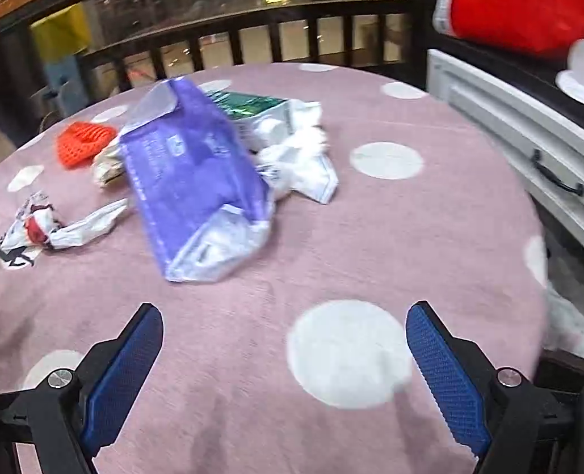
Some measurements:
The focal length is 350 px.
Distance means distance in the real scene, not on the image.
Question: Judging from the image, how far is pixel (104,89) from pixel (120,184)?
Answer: roughly 103 centimetres

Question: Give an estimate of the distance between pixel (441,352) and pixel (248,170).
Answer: Around 17 centimetres.

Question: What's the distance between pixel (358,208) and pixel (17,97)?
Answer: Somewhere around 113 centimetres.

